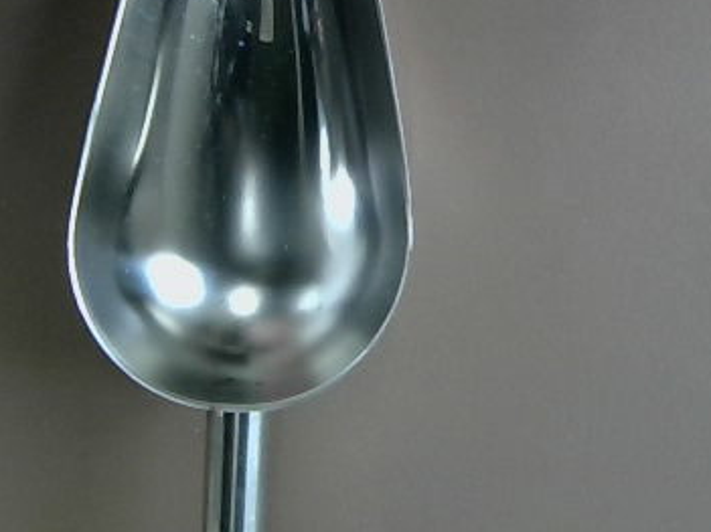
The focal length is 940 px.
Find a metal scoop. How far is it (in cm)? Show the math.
Pixel: (240, 239)
Edge pixels: (70, 237), (394, 301)
Span in pixels = sqrt((394 - 70)^2 + (301 - 237)^2) = 330 px
True span ≈ 9.4 cm
Depth = focal length * true span / span in pixels = 940 * 9.4 / 330 = 26.8 cm
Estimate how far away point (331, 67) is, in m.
0.28
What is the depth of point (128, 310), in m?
0.27
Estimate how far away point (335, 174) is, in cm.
28.3
